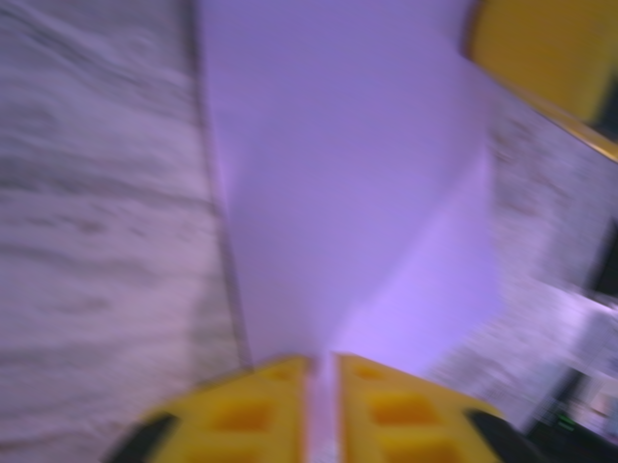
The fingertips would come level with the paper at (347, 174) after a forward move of 1.4 cm.
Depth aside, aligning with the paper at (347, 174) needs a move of 0.6 cm to the right and 4.6 cm up.
